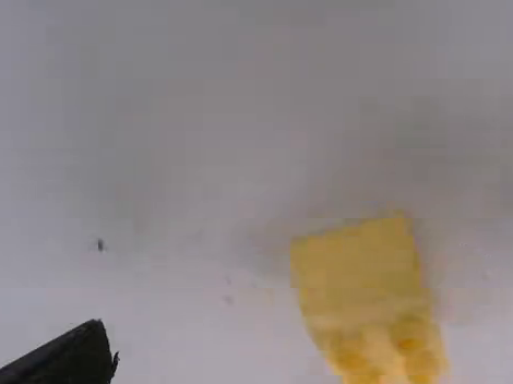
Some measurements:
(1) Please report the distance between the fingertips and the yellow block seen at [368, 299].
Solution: The fingertips are 2 cm from the yellow block seen at [368, 299].
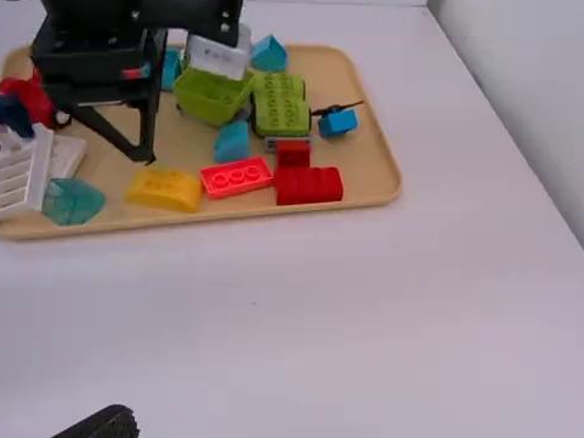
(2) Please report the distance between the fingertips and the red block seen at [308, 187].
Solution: The fingertips are 38 cm from the red block seen at [308, 187].
